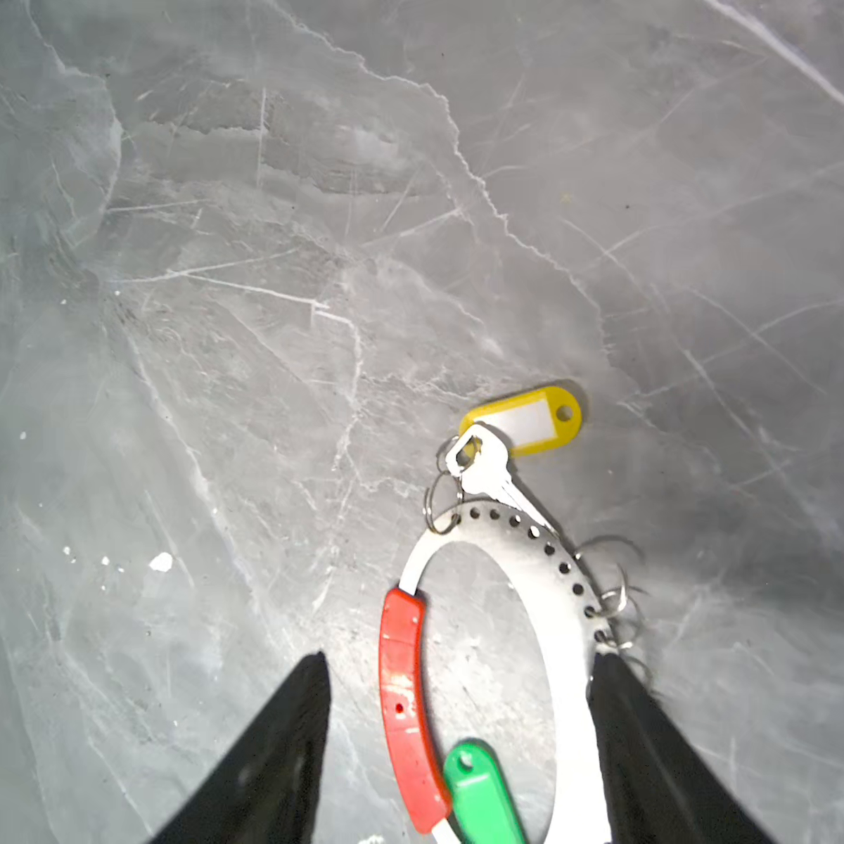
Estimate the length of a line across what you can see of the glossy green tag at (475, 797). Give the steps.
True span ≈ 2.3 cm
Endpoints: (452, 806), (508, 787)
Apparent span = √((508 - 452)² + (806 - 787)²) = 59 px
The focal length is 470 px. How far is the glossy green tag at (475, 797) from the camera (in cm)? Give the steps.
Depth = focal length × true span / apparent span = 470 × 2.3 / 59 = 18.3 cm
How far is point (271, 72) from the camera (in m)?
0.242
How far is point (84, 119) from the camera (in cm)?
27.7
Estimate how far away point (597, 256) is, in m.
0.187
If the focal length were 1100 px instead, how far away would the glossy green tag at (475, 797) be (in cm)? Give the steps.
Depth = focal length × true span / apparent span = 1100 × 2.3 / 59 = 42.9 cm
